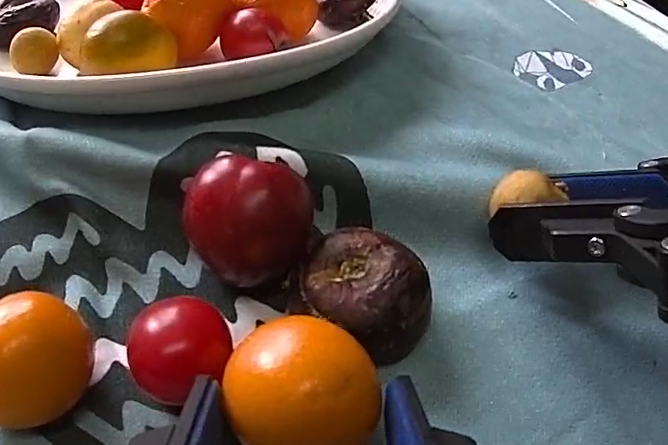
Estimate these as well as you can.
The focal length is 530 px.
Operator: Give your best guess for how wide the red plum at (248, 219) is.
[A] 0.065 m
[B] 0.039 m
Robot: B
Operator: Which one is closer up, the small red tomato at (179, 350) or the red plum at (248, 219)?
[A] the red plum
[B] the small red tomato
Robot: B
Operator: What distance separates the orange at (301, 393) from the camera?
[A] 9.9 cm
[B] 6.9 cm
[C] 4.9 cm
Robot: A
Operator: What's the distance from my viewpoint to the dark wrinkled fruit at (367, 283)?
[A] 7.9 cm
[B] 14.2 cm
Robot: B
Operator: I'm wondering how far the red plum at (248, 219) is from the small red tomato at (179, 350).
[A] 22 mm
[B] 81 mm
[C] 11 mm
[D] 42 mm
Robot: D
